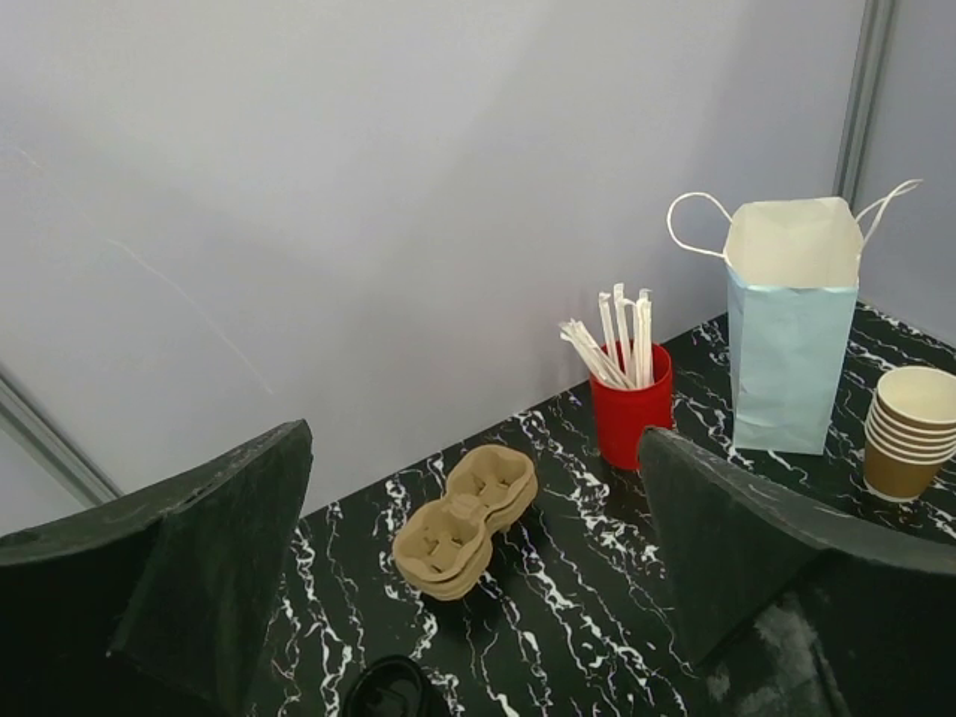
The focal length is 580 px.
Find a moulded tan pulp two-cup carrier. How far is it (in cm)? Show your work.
Position in the image: (442, 545)
Opposite edges: (417, 588), (510, 449)
Span in the image = √((510 - 417)² + (588 - 449)²) = 167 px
Physical span ≈ 22.0 cm
Distance from the camera = focal length × physical span / span in the image = 580 × 22.0 / 167 = 76.4 cm
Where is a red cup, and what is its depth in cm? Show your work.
Position in the image: (622, 411)
Opposite edges: (595, 413), (671, 403)
Span in the image = √((671 - 595)² + (413 - 403)²) = 77 px
Physical span ≈ 9.9 cm
Distance from the camera = focal length × physical span / span in the image = 580 × 9.9 / 77 = 74.6 cm
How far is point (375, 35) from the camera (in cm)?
58.1
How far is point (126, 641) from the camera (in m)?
0.074
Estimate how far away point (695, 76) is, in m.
0.757
